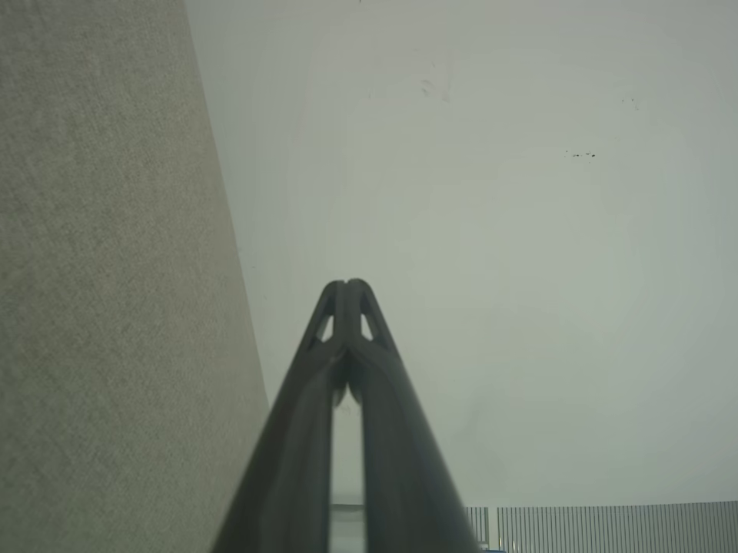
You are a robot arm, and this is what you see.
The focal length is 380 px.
Guess how far point (277, 236) is from the lens. A rough figure will do.
=> 651 millimeters
Please tell me whether point (567, 423) or point (211, 83) is farther from the camera.
=> Point (567, 423)
Check the photo: how much farther is point (661, 73) than point (168, 442)? A rough figure will do.
=> 242 millimeters
